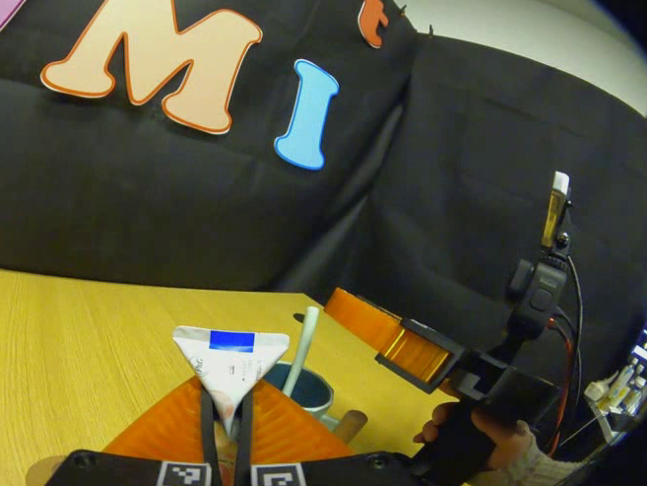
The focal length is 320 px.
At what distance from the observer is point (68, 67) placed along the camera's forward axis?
273 millimetres

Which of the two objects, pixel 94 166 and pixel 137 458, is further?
pixel 94 166

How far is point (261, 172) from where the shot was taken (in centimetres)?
62.4

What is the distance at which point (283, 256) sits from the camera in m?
0.776

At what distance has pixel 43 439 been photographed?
125mm

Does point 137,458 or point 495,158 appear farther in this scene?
point 495,158

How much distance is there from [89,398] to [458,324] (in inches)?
36.60

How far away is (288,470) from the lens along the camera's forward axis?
0.062 m

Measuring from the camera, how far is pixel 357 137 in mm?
823

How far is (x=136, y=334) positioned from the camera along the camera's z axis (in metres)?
0.363

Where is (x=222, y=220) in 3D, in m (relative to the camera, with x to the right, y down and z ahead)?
(-0.200, -0.052, 0.601)

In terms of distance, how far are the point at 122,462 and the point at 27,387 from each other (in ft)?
0.839

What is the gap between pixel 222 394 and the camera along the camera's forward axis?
0.105 m

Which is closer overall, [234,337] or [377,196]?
[234,337]

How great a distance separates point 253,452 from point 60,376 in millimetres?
284

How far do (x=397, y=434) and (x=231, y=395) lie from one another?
0.386 m

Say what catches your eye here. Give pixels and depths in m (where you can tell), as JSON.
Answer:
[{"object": "white toothpaste tube", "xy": [231, 359], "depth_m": 0.118}, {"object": "brown coaster", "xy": [43, 474]}, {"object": "pale toothbrush", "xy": [300, 348]}, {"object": "grey-blue cup", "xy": [308, 389]}]

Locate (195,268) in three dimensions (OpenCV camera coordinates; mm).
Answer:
(-259, 60, 602)
